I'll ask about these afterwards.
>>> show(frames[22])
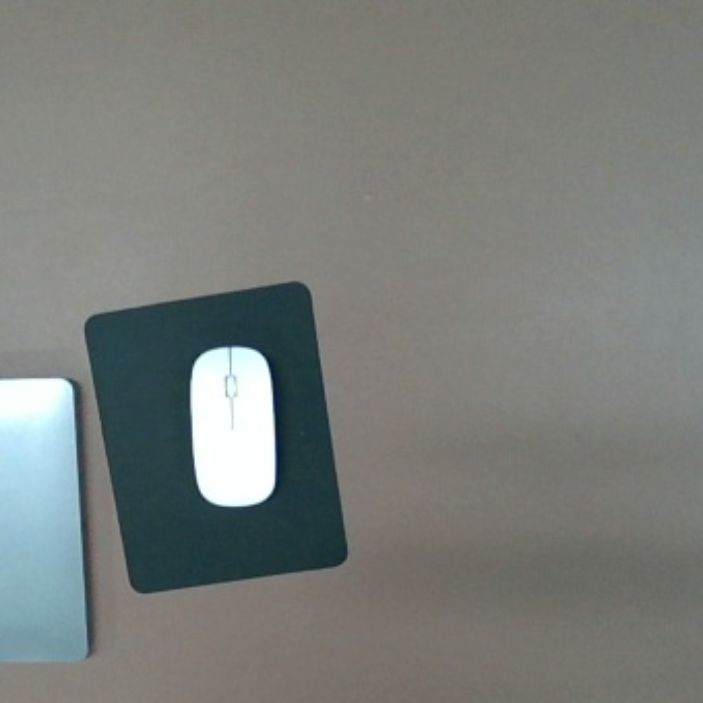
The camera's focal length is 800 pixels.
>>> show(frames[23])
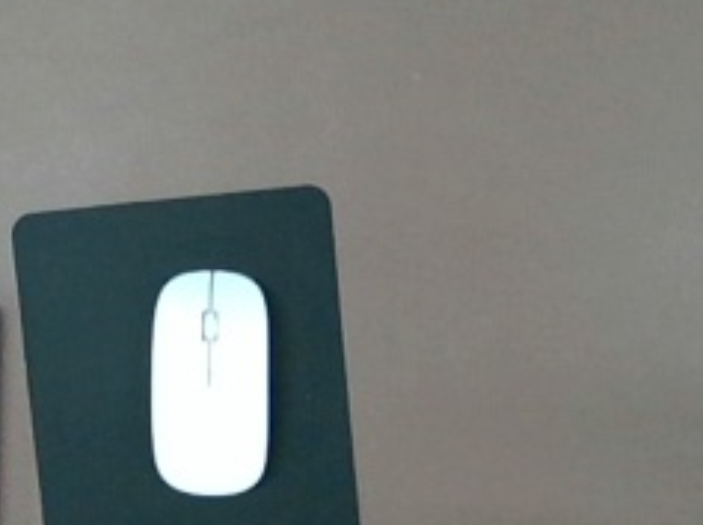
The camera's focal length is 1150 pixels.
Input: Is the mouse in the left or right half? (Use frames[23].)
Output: left
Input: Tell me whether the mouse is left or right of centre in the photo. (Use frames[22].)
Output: left
